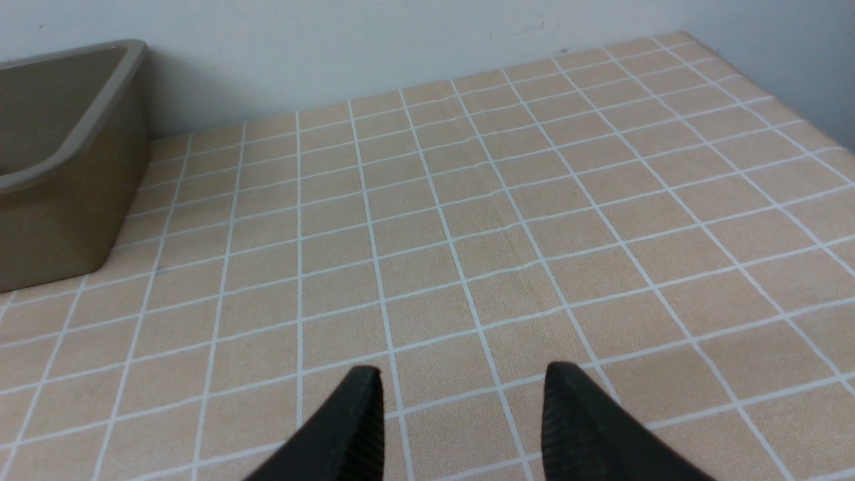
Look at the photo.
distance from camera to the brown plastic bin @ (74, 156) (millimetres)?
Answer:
344 millimeters.
